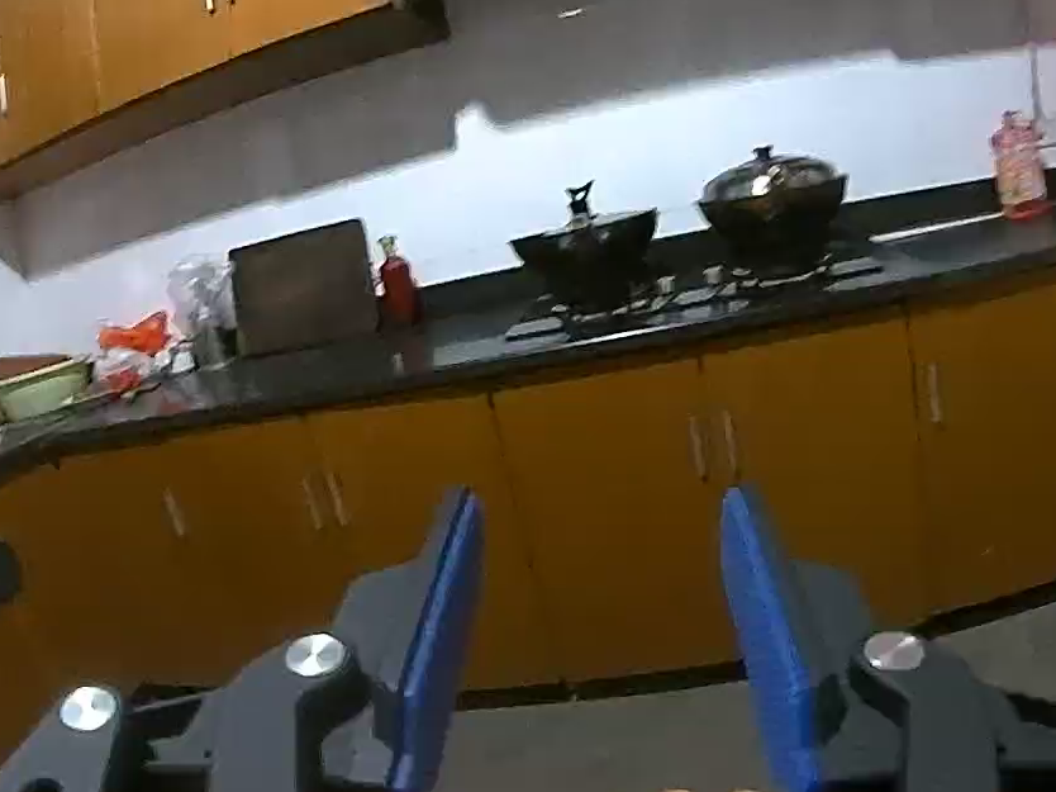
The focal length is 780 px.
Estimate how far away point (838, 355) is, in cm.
131.4
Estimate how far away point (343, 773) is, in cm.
6.9
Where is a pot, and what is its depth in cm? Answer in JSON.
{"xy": [771, 208], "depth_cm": 149.7}
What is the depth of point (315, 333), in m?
1.925
